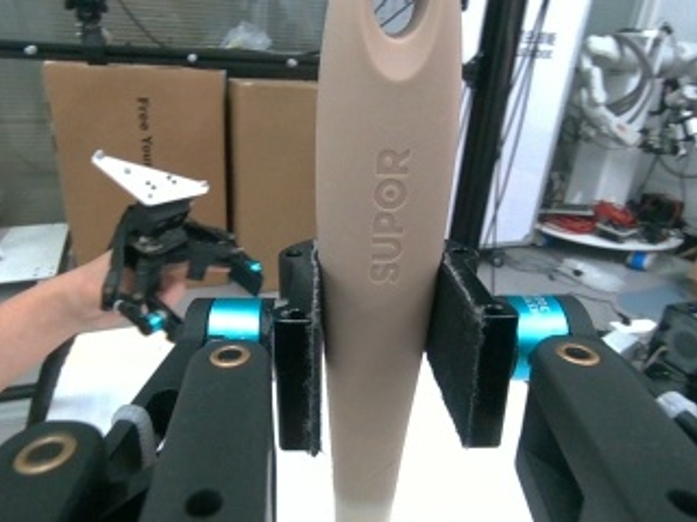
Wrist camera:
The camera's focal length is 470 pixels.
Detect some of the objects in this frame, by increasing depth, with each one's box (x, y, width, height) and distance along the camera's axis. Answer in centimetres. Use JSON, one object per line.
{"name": "brown cardboard box", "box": [44, 63, 183, 200], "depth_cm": 178.7}
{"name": "brown cardboard box", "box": [229, 80, 89, 211], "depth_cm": 186.0}
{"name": "clear plastic bag", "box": [220, 22, 52, 28], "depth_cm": 212.1}

